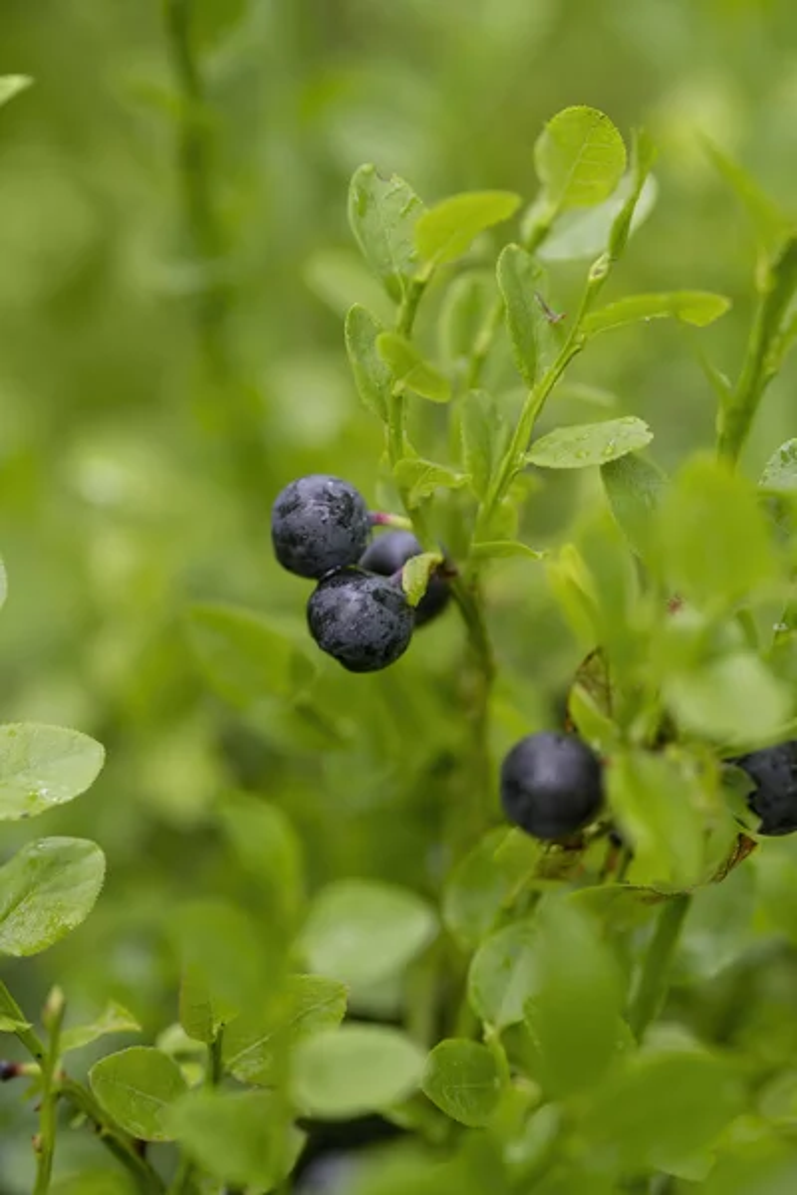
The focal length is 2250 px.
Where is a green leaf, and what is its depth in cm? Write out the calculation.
Pixel: (572, 1002)
Endpoints: (570, 905), (572, 1092)
Apparent size = √((572 − 570)² + (1092 − 905)²) = 187 px
Actual size ≈ 1.2 cm
Distance = focal length × actual size ÷ apparent size = 2250 × 1.2 ÷ 187 = 14.4 cm
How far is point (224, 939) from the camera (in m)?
0.15
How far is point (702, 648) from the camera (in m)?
0.15
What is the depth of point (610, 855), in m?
0.18
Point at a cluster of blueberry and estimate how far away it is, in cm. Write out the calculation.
Pixel: (351, 572)
Endpoints: (295, 482), (399, 656)
Apparent size = √((399 − 295)² + (656 − 482)²) = 203 px
Actual size ≈ 1.6 cm
Distance = focal length × actual size ÷ apparent size = 2250 × 1.6 ÷ 203 = 17.7 cm
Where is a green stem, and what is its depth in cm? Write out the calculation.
Pixel: (658, 964)
Endpoints: (638, 1040), (682, 895)
Apparent size = √((682 − 638)² + (1040 − 895)²) = 152 px
Actual size ≈ 1.2 cm
Distance = focal length × actual size ÷ apparent size = 2250 × 1.2 ÷ 152 = 17.8 cm
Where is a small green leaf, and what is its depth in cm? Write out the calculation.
Pixel: (658, 309)
Endpoints: (584, 321), (730, 301)
Apparent size = √((730 − 584)² + (321 − 301)²) = 147 px
Actual size ≈ 1.1 cm
Distance = focal length × actual size ÷ apparent size = 2250 × 1.1 ÷ 147 = 16.8 cm
